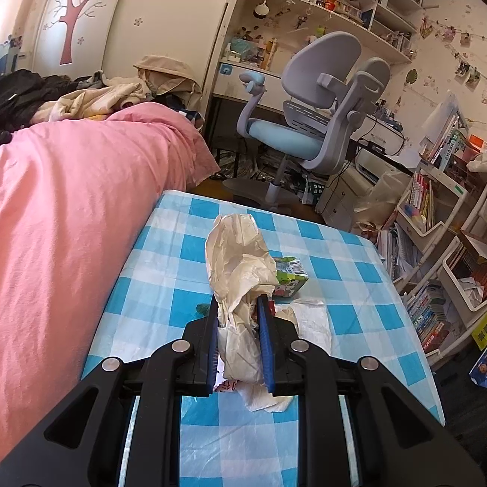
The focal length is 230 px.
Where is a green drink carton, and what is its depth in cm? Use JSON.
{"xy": [290, 275], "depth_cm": 30.1}
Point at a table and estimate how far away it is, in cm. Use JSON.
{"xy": [172, 269], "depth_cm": 30.6}
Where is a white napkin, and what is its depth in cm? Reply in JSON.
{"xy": [309, 318], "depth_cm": 29.9}
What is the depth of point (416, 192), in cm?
80.3
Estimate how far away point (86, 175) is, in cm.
32.6
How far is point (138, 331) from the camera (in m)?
0.223
